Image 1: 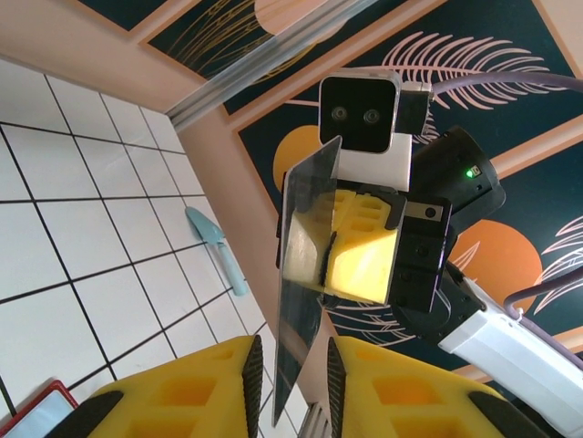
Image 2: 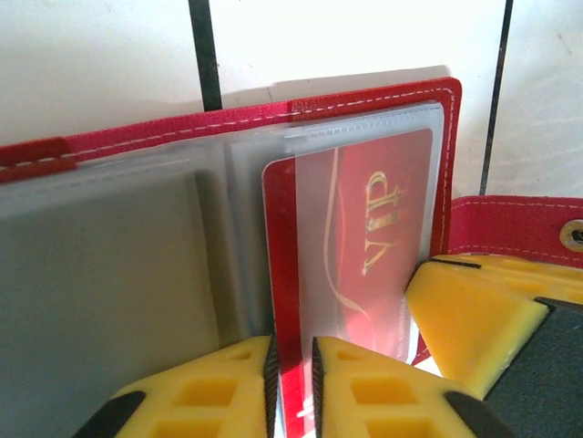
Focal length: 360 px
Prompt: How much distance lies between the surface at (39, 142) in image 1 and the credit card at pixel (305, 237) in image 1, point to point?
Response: roughly 473 mm

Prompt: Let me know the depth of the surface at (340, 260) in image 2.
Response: roughly 91 mm

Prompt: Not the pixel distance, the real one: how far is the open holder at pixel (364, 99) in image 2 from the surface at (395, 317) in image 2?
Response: roughly 67 mm

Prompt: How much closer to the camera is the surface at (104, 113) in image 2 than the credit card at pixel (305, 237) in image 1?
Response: 43 mm

